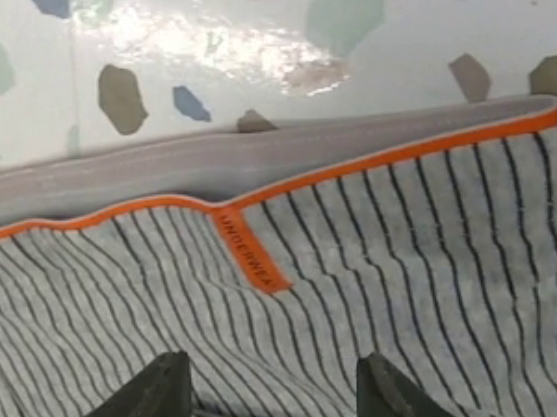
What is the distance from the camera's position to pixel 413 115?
6.68 inches

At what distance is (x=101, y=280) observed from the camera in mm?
229

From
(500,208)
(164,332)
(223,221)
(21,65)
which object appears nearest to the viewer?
(500,208)

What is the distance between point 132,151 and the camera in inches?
7.94

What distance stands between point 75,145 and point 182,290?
0.052 m

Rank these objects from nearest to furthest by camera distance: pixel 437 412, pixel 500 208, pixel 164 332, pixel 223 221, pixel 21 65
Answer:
1. pixel 437 412
2. pixel 500 208
3. pixel 223 221
4. pixel 21 65
5. pixel 164 332

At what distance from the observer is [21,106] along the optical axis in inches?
8.33

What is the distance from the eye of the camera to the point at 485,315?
7.15 inches

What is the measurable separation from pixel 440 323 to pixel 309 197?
49 mm

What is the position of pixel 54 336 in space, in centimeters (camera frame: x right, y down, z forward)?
(-7.8, 4.5, 25.0)

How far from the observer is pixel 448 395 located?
0.651 feet

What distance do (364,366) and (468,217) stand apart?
4.8cm

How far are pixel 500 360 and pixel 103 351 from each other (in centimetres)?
13.1

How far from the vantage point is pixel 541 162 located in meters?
0.153

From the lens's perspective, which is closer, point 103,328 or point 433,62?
point 433,62

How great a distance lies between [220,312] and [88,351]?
0.199 ft

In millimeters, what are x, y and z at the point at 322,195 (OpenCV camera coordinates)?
(10, -3, 175)

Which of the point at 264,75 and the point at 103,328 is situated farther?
the point at 103,328

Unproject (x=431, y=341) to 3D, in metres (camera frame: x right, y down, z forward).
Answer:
(0.041, 0.036, 0.192)

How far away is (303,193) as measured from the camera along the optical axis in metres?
0.175

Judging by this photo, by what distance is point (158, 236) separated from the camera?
20.9cm

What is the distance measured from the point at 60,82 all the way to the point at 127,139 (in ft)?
0.078

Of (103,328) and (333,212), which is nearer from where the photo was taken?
(333,212)
